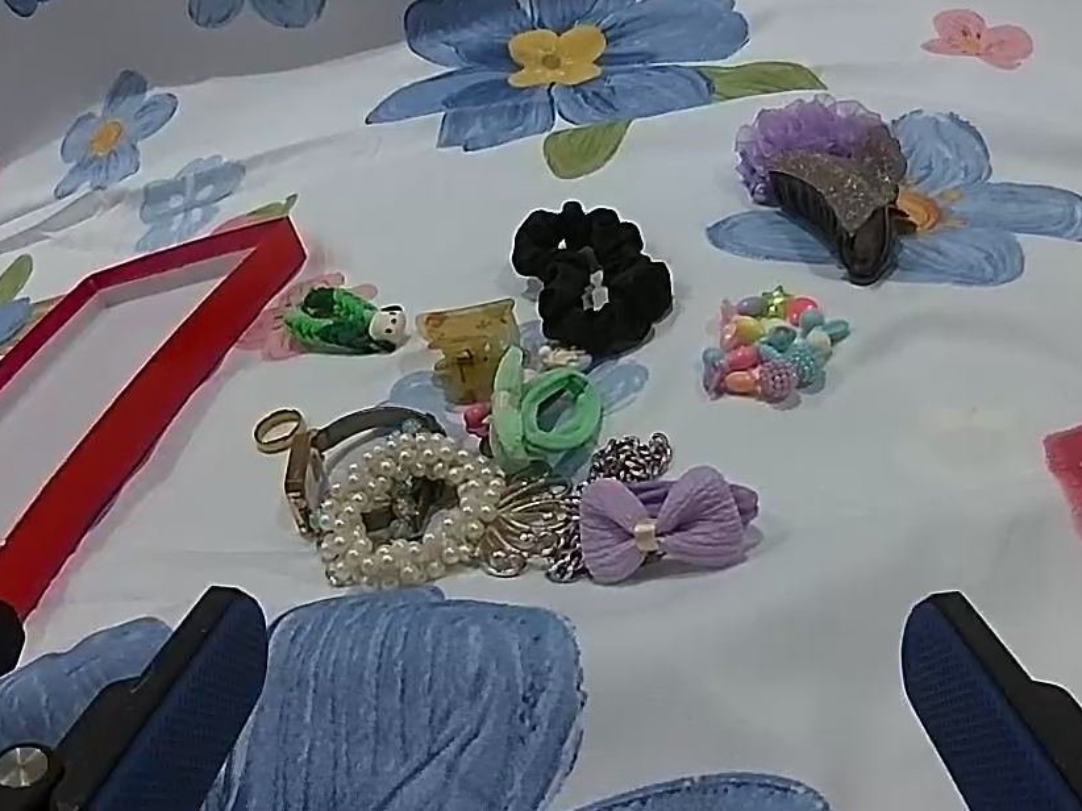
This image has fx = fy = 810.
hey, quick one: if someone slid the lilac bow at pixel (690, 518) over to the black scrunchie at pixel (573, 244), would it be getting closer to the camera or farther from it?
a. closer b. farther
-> b.
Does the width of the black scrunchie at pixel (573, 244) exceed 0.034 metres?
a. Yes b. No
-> a.
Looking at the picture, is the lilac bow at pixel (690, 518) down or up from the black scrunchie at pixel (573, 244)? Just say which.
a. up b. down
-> b.
